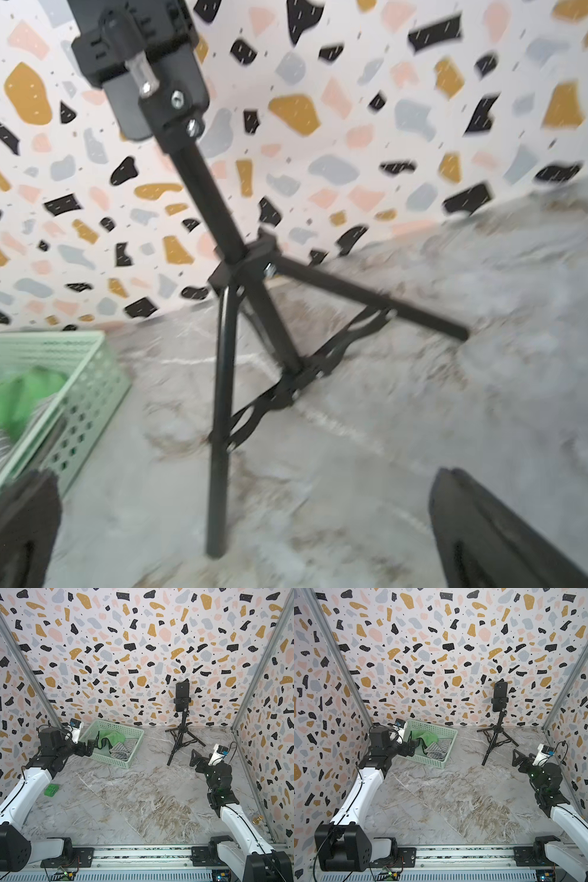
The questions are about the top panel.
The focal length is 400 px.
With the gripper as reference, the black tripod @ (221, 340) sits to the left.
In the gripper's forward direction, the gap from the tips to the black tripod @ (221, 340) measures 18.8 cm.
